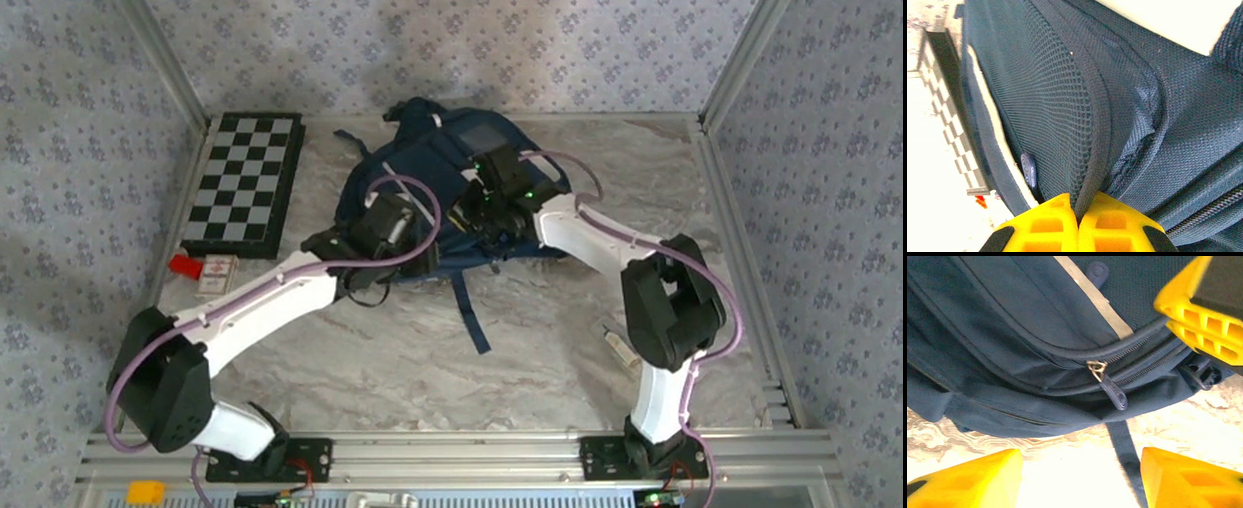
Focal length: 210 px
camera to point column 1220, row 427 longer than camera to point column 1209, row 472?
Yes
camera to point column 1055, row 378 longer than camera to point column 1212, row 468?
Yes
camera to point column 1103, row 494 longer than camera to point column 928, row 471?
Yes
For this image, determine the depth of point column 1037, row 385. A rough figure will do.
Approximately 0.16 m.
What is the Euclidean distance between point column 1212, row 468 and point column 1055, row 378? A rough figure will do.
The distance is about 0.12 m.
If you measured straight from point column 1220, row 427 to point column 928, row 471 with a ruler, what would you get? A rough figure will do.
Somewhere around 0.34 m.
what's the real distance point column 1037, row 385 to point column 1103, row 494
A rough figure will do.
They're about 0.15 m apart.
